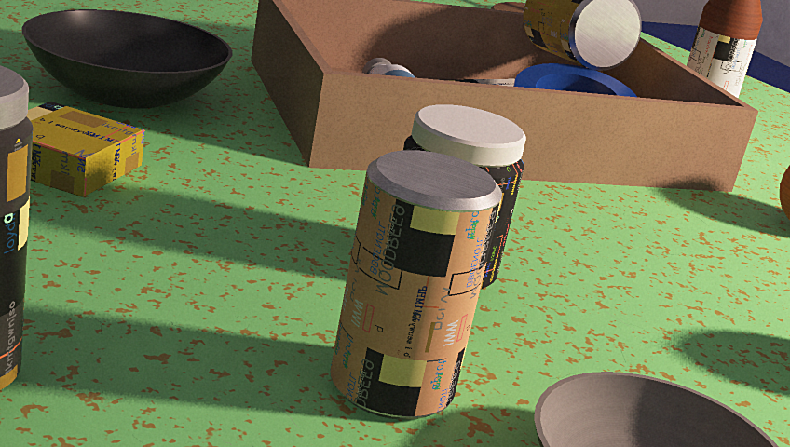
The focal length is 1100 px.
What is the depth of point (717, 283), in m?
0.775
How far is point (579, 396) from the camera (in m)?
0.563
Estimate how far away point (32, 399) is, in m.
0.512
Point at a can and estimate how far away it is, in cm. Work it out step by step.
Location: (413, 282)
Endpoints: (387, 417), (440, 154)
Apparent span = sqrt((440 - 387)^2 + (417 - 154)^2) = 268 px
Real span ≈ 13.3 cm
Depth = focal length * real span / apparent span = 1100 * 13.3 / 268 = 54.6 cm
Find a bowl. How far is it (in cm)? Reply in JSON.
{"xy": [126, 51], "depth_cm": 95.9}
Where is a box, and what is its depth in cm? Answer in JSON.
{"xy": [81, 148], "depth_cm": 71.9}
